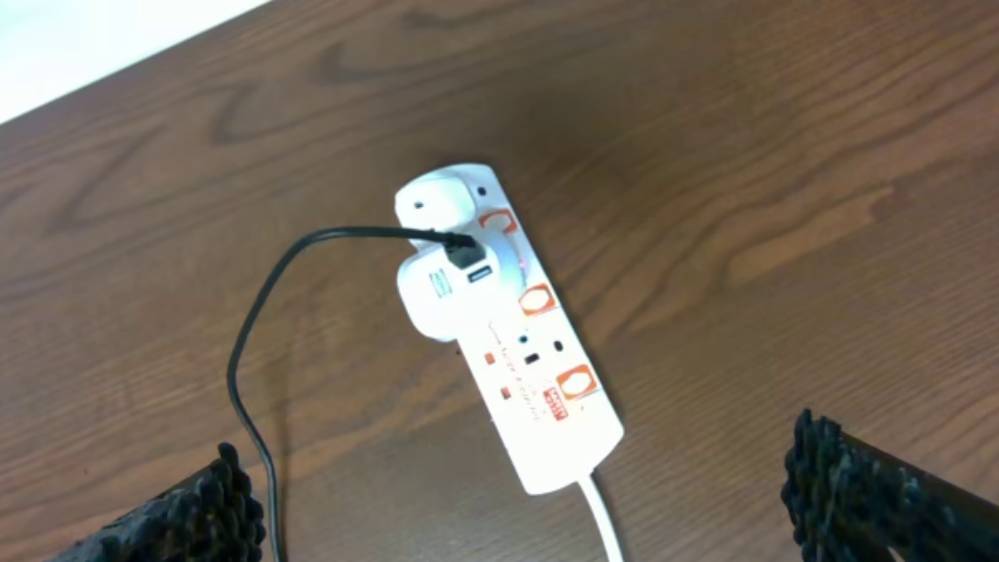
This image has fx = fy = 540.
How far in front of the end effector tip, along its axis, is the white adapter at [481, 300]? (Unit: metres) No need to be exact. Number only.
0.19

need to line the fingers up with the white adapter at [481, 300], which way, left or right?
left

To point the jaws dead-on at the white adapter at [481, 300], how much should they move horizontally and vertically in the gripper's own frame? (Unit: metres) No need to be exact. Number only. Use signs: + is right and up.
(-0.01, -0.05)

